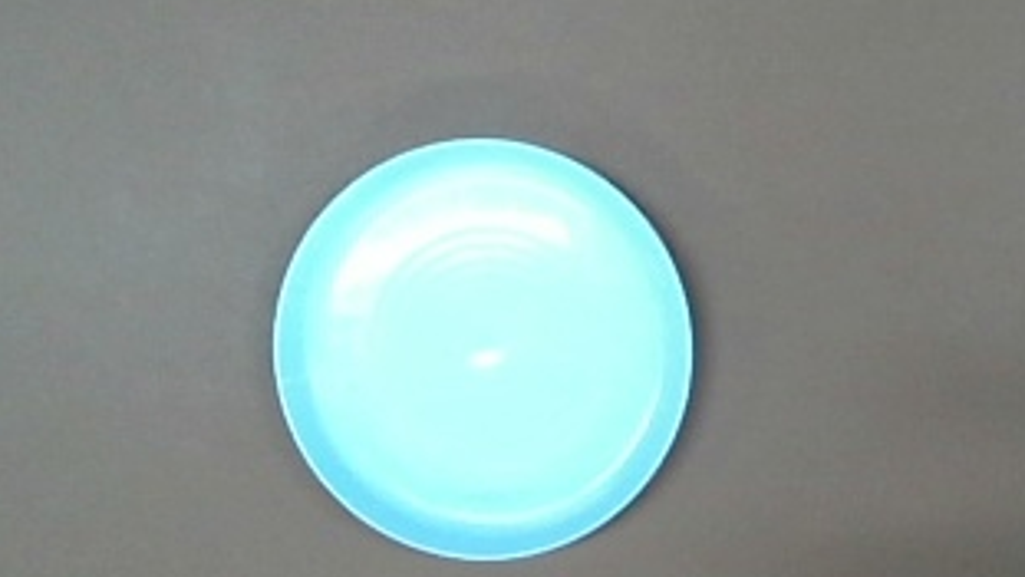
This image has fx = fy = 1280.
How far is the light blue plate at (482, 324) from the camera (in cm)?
57.0
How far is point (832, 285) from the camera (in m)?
0.575
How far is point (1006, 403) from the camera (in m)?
0.577
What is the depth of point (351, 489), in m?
0.574
